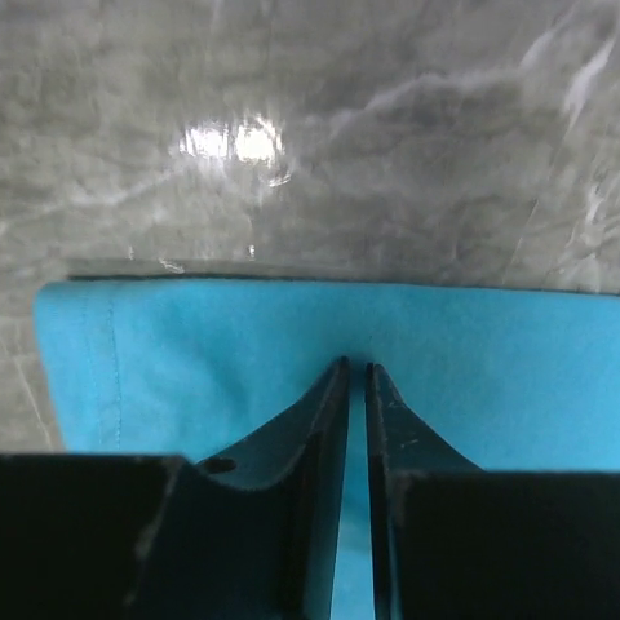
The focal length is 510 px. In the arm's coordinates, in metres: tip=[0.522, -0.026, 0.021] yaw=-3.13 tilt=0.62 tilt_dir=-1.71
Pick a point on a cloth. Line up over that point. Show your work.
Cloth: pixel (528, 380)
Where the gripper would land: (356, 370)
Error right in the picture ≈ 0.054 m
Error up in the picture ≈ -0.005 m
Picture right, in the arm's axes = (cos(yaw), sin(yaw)) = (cos(-3.13), sin(-3.13)) = (-1.000, -0.012)
Picture up, in the arm's axes = (-sin(yaw), cos(yaw)) = (0.012, -1.000)
Move = error right × picture right + error up × picture up = 0.054 × (-1.000, -0.012) + (-0.005) × (0.012, -1.000) = (-0.054, 0.004) m
New position = tip + move = (0.522, -0.026) + (-0.054, 0.004) = (0.468, -0.022) m
Length of the move = √((-0.054)² + 0.004²) = 0.054 m
Lined up to begin with (within 0.02 m)? 0.054 ≥ 0.02, so no
